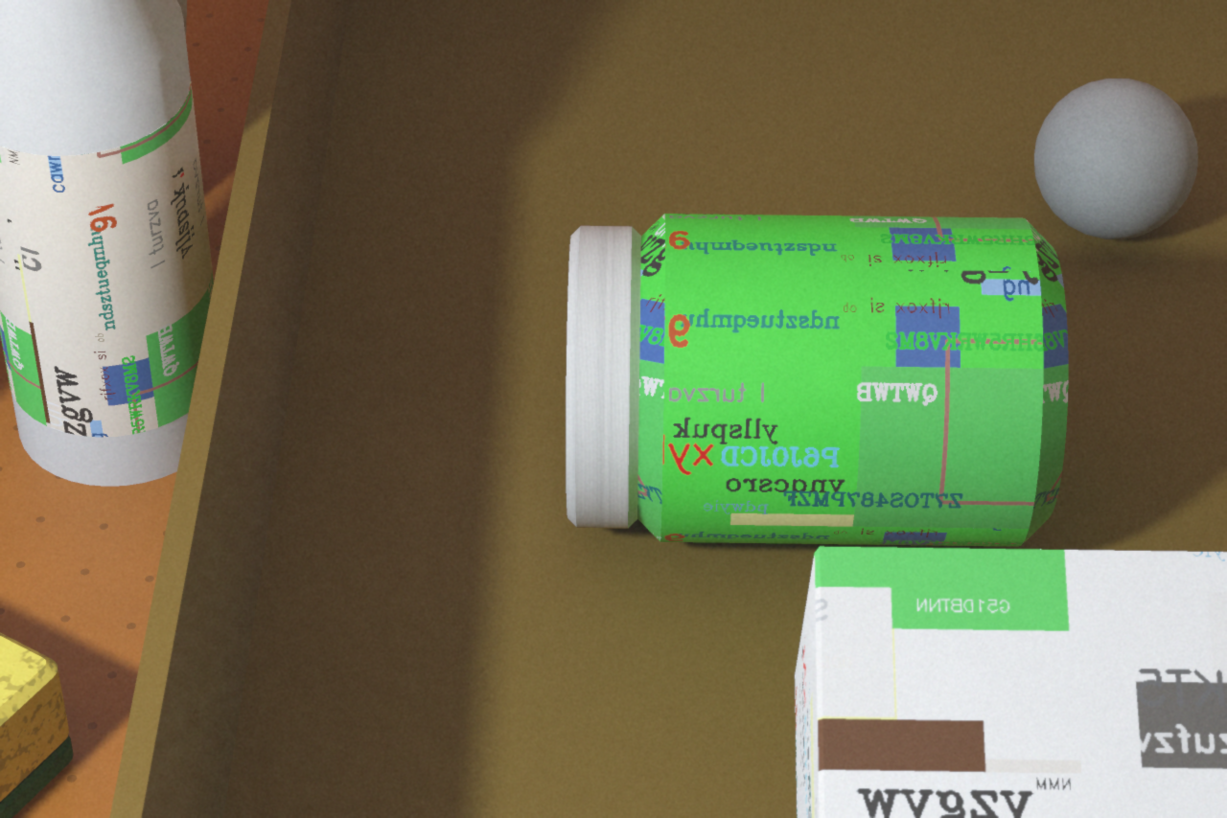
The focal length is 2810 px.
From the camera, how far is the jar near [816, 379], in meters?
That's 0.570 metres.
Is the ball near [1116, 158] out past 1.5 metres from the camera? Yes or no?
no
Quick one: the spot at pixel [655, 119] nearer the lens than the spot at pixel [77, 374]? Yes or no?
no
camera to the spot at pixel [565, 358] distance pls
Answer in meters.
The camera is 0.666 metres from the spot at pixel [565, 358].
So how far away from us is the spot at pixel [508, 566] in this picture, in meters?
I'd estimate 0.613 metres.
What's the difference between how far the spot at pixel [500, 390] is and how far the spot at pixel [114, 815] is from the camera, in meters?
Around 0.192 metres, I think.
Estimate the real-world distance between the jar near [816, 379] and the ball near [1116, 158]. Answer in meters.
I'd say 0.141 metres.
